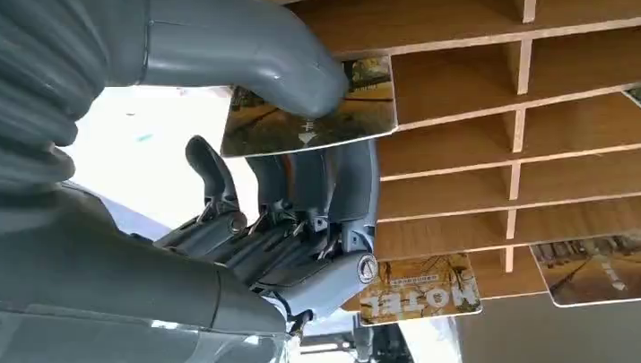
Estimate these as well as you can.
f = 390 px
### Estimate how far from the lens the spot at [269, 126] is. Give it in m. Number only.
0.126

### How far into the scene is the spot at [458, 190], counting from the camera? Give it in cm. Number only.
18.0

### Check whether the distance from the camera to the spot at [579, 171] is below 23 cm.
Yes

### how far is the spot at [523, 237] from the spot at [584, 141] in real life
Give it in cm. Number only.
5.7

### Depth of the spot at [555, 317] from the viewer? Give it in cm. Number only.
27.8

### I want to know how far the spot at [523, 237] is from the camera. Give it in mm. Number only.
183

